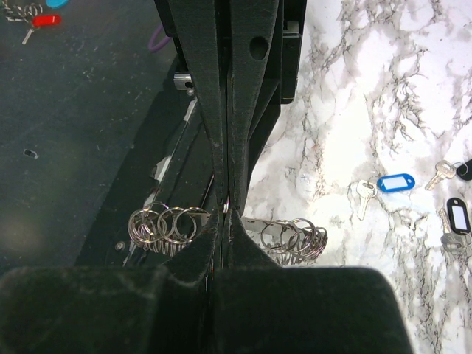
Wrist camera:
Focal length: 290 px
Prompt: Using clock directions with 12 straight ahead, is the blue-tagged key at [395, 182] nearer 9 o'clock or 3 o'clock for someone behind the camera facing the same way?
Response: 3 o'clock

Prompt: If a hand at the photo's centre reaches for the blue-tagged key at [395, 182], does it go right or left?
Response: Right

